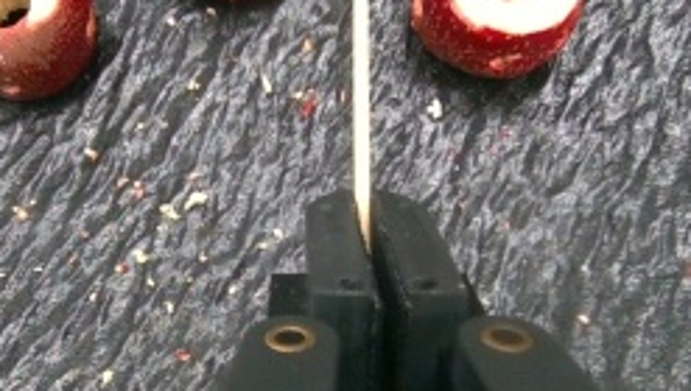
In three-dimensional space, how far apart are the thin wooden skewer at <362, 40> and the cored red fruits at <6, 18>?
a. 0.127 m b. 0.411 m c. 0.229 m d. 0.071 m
d
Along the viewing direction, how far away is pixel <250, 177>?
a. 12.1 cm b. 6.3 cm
a
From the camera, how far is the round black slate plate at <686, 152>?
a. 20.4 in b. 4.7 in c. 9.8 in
b
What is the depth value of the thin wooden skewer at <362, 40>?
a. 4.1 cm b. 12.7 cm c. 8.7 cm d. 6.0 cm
b
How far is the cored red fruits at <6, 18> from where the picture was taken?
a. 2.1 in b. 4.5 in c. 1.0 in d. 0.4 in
b
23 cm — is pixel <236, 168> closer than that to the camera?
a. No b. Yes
b
